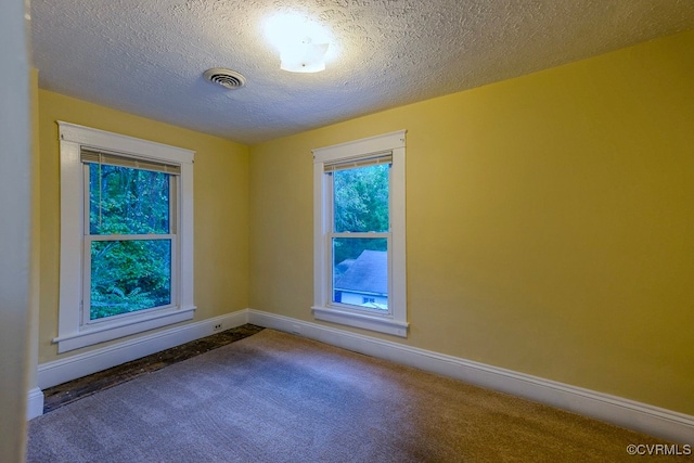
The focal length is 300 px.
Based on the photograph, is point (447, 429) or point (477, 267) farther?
point (477, 267)

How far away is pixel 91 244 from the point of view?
8.14 ft

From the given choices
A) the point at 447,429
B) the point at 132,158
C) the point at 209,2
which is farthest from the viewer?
the point at 132,158

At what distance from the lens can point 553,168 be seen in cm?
197

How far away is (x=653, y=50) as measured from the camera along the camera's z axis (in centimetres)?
168

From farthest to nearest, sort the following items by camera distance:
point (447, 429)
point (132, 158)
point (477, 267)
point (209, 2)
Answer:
point (132, 158)
point (477, 267)
point (447, 429)
point (209, 2)

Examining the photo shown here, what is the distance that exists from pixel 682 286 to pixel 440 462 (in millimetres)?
1616

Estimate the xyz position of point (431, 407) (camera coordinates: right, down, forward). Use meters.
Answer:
(0.55, 1.16, 1.95)

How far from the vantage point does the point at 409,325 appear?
100 inches

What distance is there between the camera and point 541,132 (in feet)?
6.59

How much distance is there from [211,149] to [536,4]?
10.2ft

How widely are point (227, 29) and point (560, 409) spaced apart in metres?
3.02

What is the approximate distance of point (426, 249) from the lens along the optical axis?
2480mm

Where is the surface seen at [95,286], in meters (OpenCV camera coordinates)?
(-2.14, 0.47, 2.53)

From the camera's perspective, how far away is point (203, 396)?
208 cm

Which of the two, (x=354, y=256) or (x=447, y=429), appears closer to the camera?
(x=447, y=429)

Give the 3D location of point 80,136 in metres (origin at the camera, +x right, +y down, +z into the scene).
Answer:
(-2.13, -0.76, 2.37)

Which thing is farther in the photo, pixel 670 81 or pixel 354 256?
pixel 354 256

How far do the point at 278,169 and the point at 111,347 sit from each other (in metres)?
2.30

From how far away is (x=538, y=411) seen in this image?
74.4 inches

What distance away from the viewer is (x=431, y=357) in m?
2.43

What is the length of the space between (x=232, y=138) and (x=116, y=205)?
136 cm

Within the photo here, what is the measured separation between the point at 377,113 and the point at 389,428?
2.45 metres
